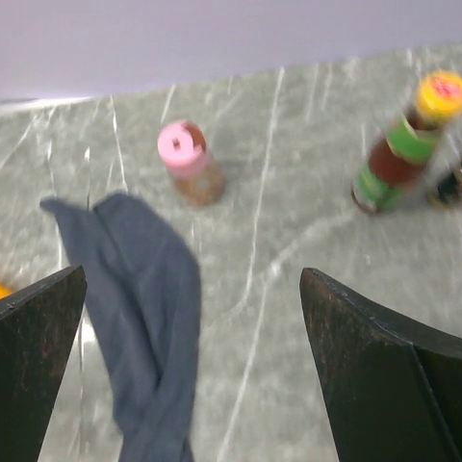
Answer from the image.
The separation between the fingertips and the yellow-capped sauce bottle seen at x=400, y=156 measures 251 millimeters.
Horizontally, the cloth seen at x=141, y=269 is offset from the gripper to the left.
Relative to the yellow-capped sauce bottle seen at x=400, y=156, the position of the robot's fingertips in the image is lower.
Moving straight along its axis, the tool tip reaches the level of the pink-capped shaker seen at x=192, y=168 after 211 millimeters.
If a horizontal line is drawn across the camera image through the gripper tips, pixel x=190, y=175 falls above it.
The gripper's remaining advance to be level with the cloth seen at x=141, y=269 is 165 millimeters.
